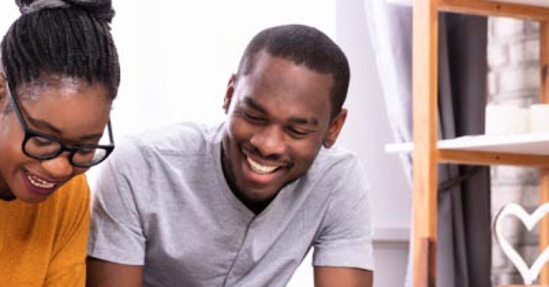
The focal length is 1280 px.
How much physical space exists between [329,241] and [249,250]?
15 centimetres

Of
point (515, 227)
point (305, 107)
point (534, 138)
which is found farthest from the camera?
point (515, 227)

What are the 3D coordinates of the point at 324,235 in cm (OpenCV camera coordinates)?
(8, 16, 220)

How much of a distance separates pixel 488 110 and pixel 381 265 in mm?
848

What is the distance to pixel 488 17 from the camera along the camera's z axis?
154 inches

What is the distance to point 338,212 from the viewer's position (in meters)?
2.19

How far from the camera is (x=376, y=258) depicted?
405cm

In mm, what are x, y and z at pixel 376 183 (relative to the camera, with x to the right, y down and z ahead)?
(326, 130, 4146)

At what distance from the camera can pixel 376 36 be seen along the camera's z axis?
379 centimetres

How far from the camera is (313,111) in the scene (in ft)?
6.46

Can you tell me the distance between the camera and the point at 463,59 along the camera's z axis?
375 cm

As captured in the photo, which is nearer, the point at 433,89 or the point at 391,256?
the point at 433,89

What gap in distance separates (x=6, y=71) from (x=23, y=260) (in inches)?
11.1

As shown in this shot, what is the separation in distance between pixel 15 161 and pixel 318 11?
239 centimetres

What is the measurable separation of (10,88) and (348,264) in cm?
71

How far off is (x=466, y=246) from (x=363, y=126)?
58 centimetres

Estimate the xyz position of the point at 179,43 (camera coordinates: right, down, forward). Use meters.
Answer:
(-0.27, -0.29, 3.66)

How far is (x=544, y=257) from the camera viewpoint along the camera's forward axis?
3414 millimetres

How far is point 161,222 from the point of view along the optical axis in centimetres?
204

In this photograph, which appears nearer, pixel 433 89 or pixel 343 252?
pixel 343 252

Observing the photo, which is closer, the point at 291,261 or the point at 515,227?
the point at 291,261

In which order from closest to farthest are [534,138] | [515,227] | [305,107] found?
1. [305,107]
2. [534,138]
3. [515,227]

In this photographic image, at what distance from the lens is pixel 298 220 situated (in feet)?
7.14
